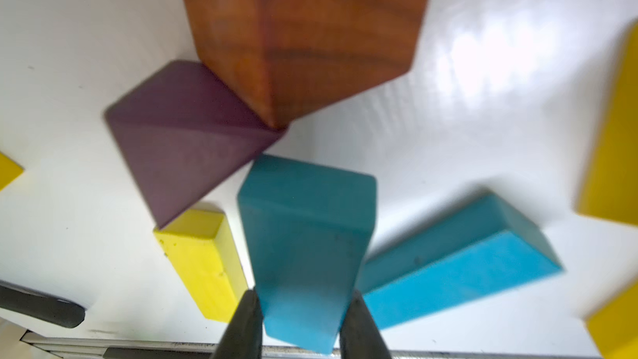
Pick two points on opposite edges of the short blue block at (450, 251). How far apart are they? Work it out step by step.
Real size ≈ 3.3 cm
Opposite edges: (440, 221), (467, 301)
Size in the image = sqrt((467 - 440)^2 + (301 - 221)^2) = 84 px
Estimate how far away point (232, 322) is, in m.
0.076
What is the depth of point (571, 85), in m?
0.062
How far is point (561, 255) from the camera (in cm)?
9.9
